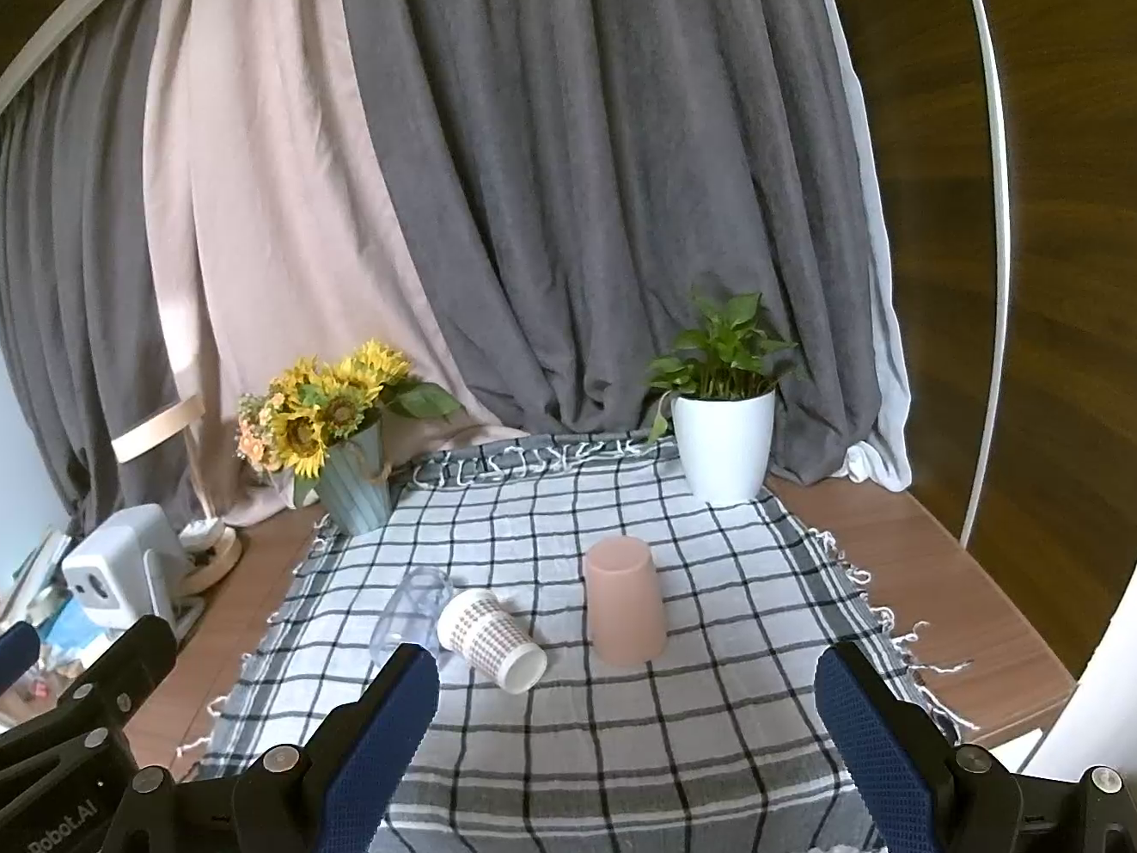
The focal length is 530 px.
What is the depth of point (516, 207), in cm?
65.9
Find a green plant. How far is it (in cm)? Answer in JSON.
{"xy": [720, 361], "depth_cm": 65.3}
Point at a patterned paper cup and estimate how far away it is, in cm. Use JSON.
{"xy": [477, 625], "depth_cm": 47.0}
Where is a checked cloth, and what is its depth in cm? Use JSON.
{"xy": [696, 761], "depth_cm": 38.6}
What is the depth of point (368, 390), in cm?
65.6
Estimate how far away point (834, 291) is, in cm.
61.7
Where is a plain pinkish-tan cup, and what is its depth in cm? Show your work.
Location: (625, 605)
Opposite edges: (617, 535), (631, 664)
Apparent size = √((631 − 617)² + (664 − 535)²) = 130 px
Actual size ≈ 12.3 cm
Distance = focal length × actual size ÷ apparent size = 530 × 12.3 ÷ 130 = 50.1 cm
